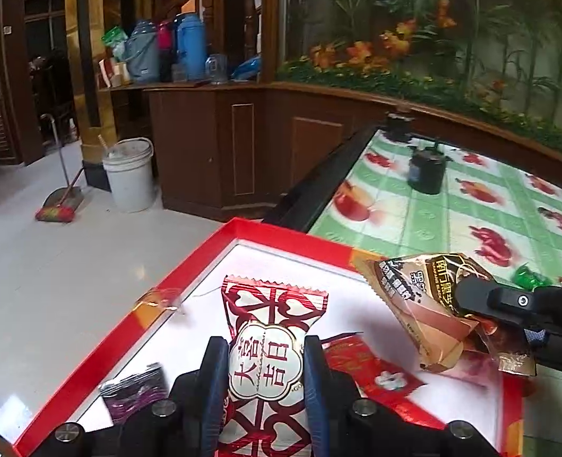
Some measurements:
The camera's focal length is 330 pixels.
Measured from the camera, the closer of the point at [50, 363] and the point at [19, 161] is the point at [50, 363].
The depth of the point at [212, 330] is 0.7 feet.
The distance from the camera to the point at [22, 170] is 8.4 feet.
The camera sees the point at [115, 261] at a depth of 4.8 feet.
From the viewpoint of this photo, the point at [137, 422] is 0.2 feet away.
The Euclidean distance from the point at [212, 330] to the point at [19, 161] measures 12.5 feet.
